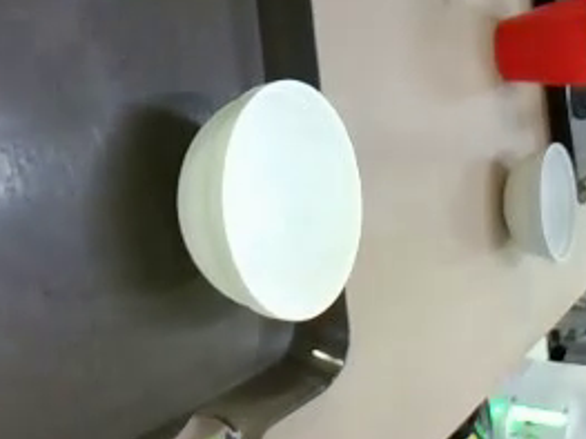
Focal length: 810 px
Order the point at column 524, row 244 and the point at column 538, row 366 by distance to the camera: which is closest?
the point at column 524, row 244
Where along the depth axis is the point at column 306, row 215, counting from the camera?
0.395m
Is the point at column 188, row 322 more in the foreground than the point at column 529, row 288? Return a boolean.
true
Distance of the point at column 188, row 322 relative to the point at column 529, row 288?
0.474m
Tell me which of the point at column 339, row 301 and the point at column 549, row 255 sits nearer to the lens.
the point at column 339, row 301
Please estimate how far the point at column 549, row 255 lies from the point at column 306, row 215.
0.409m
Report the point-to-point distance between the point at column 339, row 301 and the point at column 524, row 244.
0.316m
